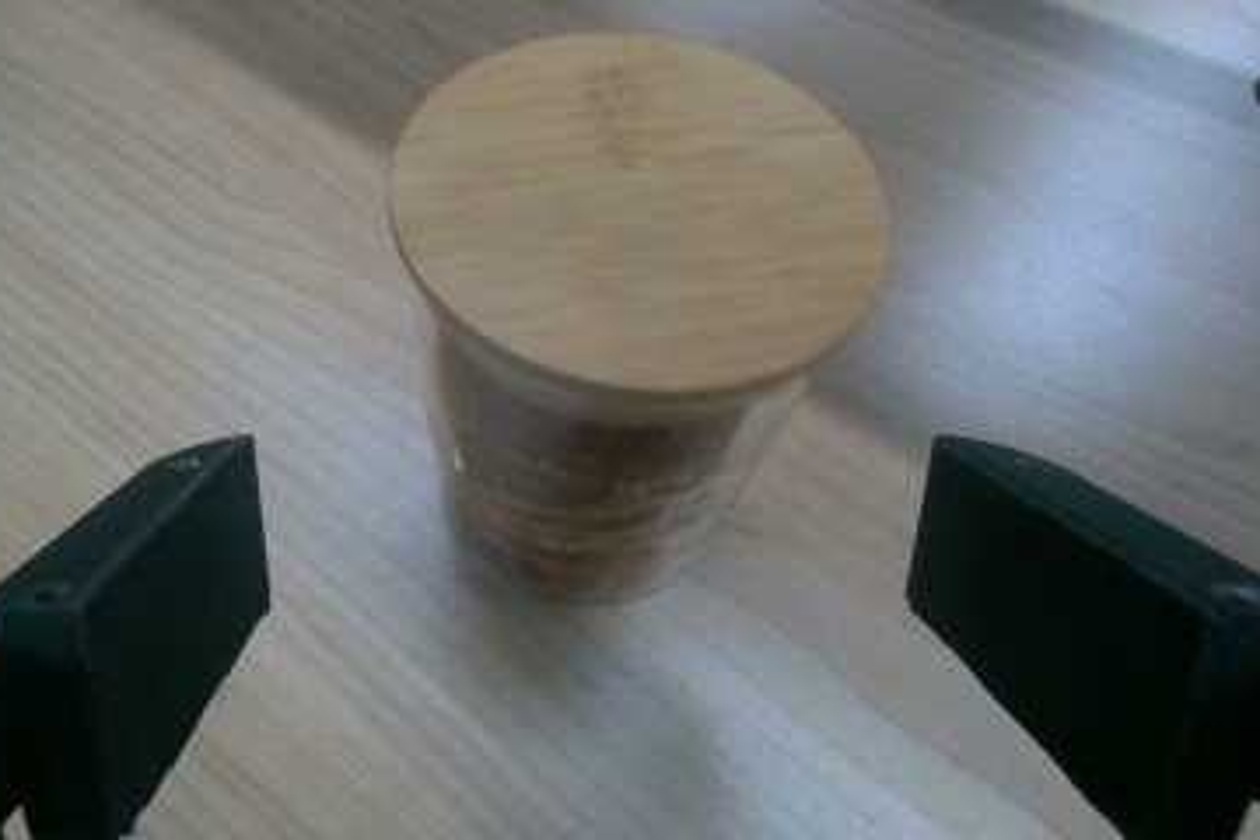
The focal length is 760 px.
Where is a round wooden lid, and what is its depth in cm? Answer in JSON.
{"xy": [642, 218], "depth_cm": 10.1}
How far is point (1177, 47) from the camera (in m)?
0.256
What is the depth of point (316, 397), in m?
0.180
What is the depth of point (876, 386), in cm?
18.3
